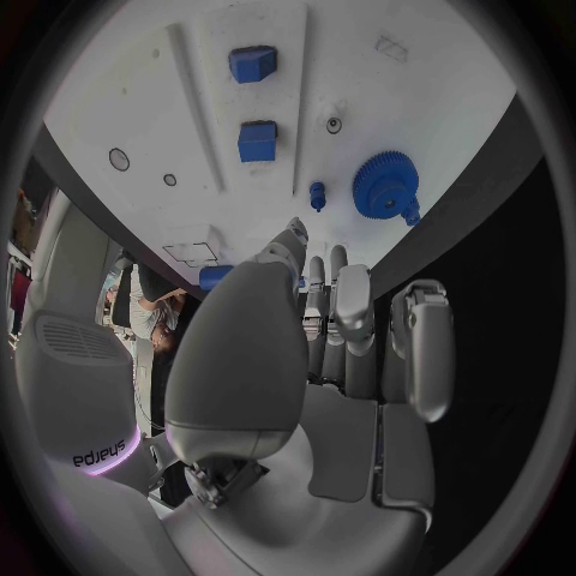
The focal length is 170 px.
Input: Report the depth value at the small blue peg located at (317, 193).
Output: It's roughly 130 millimetres from the lens.
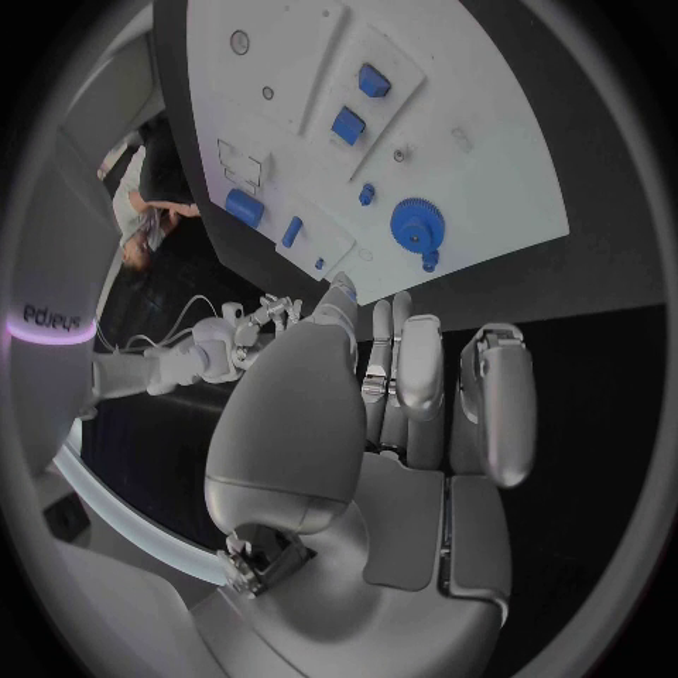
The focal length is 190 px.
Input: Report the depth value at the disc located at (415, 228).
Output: It's roughly 175 millimetres from the lens.
